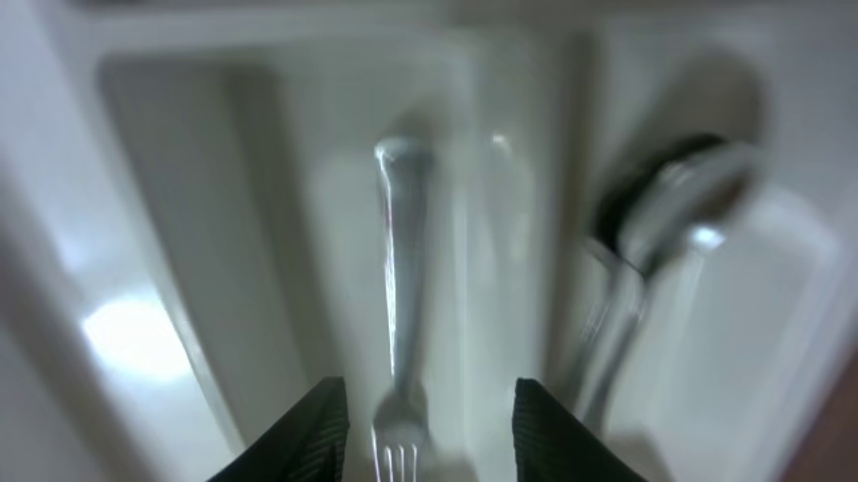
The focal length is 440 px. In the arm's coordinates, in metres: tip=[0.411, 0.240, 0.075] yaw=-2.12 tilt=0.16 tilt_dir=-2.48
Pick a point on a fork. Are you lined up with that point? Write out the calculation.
Fork: at (400, 268)
Where the gripper would land: (395, 235)
Offset right in the image ≈ 0.002 m
Offset up in the image ≈ -0.015 m
Image right, in the arm's axes = (cos(yaw), sin(yaw)) = (cos(-2.12), sin(-2.12)) = (-0.522, -0.853)
Image up, in the arm's axes = (-sin(yaw), cos(yaw)) = (0.853, -0.522)
Move = offset right × image right + offset up × image up = 0.002 × (-0.522, -0.853) + (-0.015) × (0.853, -0.522) = (-0.014, 0.006) m
Target = tip + move = (0.411, 0.240) + (-0.014, 0.006) = (0.397, 0.246) m
Distance to move = √((-0.014)² + 0.006²) = 0.015 m
Lined up (within 0.02 m)? 0.015 < 0.02, so yes
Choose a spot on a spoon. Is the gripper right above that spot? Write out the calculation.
Spoon: at (677, 201)
Where the gripper would land: (395, 235)
Offset right in the image ≈ 0.108 m
Offset up in the image ≈ 0.012 m
Image right, in the arm's axes = (cos(yaw), sin(yaw)) = (cos(-2.12), sin(-2.12)) = (-0.522, -0.853)
Image up, in the arm's axes = (-sin(yaw), cos(yaw)) = (0.853, -0.522)
Move = offset right × image right + offset up × image up = 0.108 × (-0.522, -0.853) + 0.012 × (0.853, -0.522) = (-0.046, -0.098) m
Target = tip + move = (0.411, 0.240) + (-0.046, -0.098) = (0.365, 0.142) m
Distance to move = √((-0.046)² + (-0.098)²) = 0.108 m
Lined up (within 0.02 m)? 0.108 ≥ 0.02, so no
